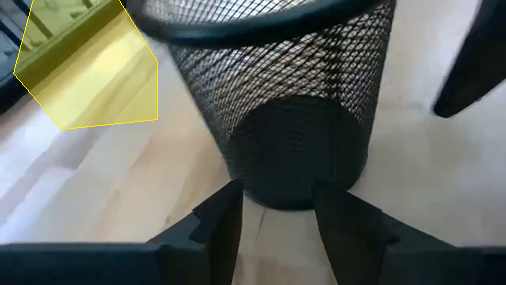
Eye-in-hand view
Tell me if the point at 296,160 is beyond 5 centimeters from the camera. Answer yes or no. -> Yes.
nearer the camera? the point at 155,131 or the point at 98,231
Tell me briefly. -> It looks like the point at 98,231 is nearer.
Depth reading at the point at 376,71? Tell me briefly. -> 8.4 centimeters, roughly.
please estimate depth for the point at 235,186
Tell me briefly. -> Around 9.5 centimeters.
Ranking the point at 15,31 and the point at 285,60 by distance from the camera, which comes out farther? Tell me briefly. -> The farther one is the point at 15,31.
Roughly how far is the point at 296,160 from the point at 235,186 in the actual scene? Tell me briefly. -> It's about 2.6 centimeters.
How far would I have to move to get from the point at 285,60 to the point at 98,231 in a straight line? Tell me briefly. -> I'd say 14.4 centimeters.
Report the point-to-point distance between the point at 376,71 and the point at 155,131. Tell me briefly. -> Just about 15.5 centimeters.
